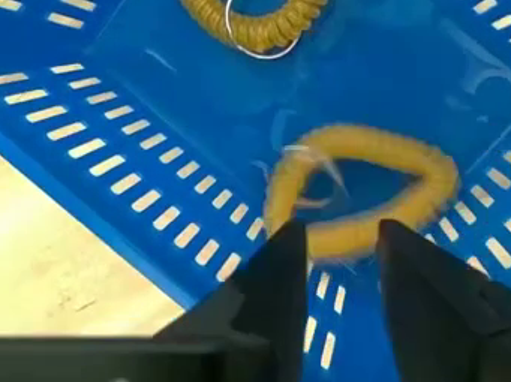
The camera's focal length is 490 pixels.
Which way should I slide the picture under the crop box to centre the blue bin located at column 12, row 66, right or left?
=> right
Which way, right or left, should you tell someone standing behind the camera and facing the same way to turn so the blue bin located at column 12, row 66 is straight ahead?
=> left
